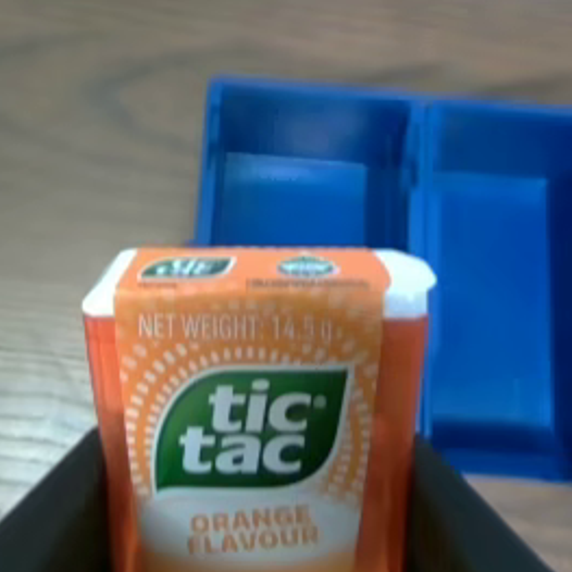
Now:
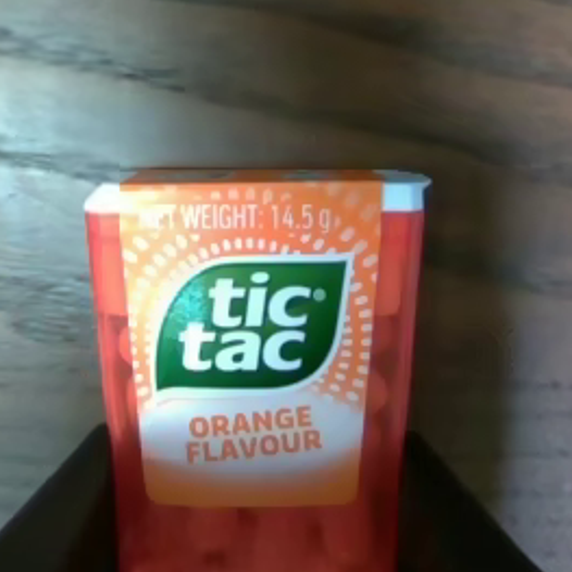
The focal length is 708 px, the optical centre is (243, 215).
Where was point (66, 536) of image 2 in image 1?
on the gripper
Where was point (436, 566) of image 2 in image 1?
on the gripper
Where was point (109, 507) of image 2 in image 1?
on the gripper
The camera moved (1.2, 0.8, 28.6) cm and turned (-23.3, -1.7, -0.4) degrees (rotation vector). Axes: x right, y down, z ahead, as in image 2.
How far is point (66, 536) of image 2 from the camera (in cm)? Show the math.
Match in image 1: it moves with the camera, so can't triangulate
Estimated depth ≈ 6.6 cm
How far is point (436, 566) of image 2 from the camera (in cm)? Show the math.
Match in image 1: it moves with the camera, so can't triangulate
Estimated depth ≈ 6.5 cm
